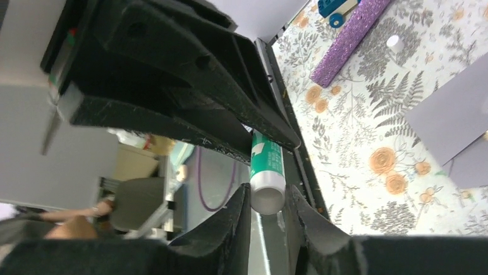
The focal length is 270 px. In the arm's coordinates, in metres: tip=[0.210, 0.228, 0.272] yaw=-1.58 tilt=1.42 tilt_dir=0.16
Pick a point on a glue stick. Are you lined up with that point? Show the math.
Glue stick: at (268, 180)
Where the gripper would land, going straight down: (446, 243)
Error right in the picture ~ 0.012 m (measured parallel to the ground, though from here the point appears left of the landing spot)
Error up in the picture ~ -0.001 m
Picture right, in the arm's axes = (cos(yaw), sin(yaw)) = (cos(-1.58), sin(-1.58)) = (-0.009, -1.000)
Picture up, in the arm's axes = (-sin(yaw), cos(yaw)) = (1.000, -0.009)
Move = error right * picture right + error up * picture up = 0.012 * (-0.009, -1.000) + (-0.001) * (1.000, -0.009) = (-0.001, -0.012) m
Goal = tip + move = (0.210, 0.228) + (-0.001, -0.012) = (0.209, 0.216) m
Distance to move = sqrt((-0.001)**2 + (-0.012)**2) = 0.012 m
Lined up (within 0.02 m)? 0.012 < 0.02, so yes
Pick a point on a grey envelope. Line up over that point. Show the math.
Grey envelope: at (451, 120)
Where the gripper would land, going straight down: (446, 243)
Error right in the picture ~ 0.045 m
Error up in the picture ~ 0.142 m
Picture right, in the arm's axes = (cos(yaw), sin(yaw)) = (cos(-1.58), sin(-1.58)) = (-0.009, -1.000)
Picture up, in the arm's axes = (-sin(yaw), cos(yaw)) = (1.000, -0.009)
Move = error right * picture right + error up * picture up = 0.045 * (-0.009, -1.000) + 0.142 * (1.000, -0.009) = (0.142, -0.046) m
Goal = tip + move = (0.210, 0.228) + (0.142, -0.046) = (0.352, 0.182) m
Distance to move = sqrt(0.142**2 + (-0.046)**2) = 0.149 m
Lined up before the move (within 0.02 m)? 0.149 >= 0.02, so no
